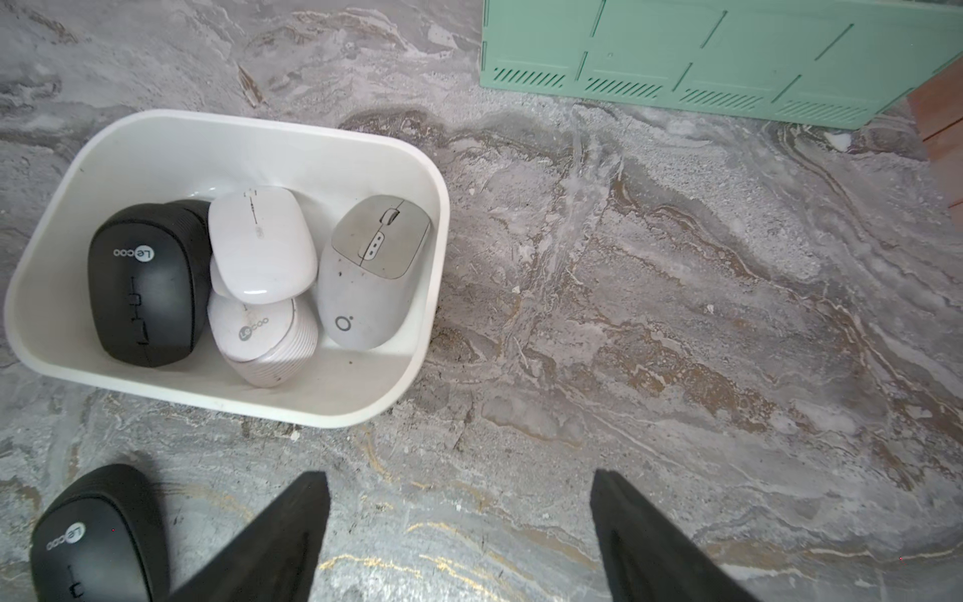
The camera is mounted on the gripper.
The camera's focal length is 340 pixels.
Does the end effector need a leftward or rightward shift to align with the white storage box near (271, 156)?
Left.
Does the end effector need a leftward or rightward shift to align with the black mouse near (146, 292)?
Left.
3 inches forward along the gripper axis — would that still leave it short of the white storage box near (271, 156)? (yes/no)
Yes.
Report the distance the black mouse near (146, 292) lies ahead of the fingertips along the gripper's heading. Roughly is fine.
12 centimetres.
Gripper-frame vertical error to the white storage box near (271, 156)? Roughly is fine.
Up: 6 centimetres.
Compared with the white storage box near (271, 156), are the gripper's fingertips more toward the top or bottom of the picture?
Bottom.
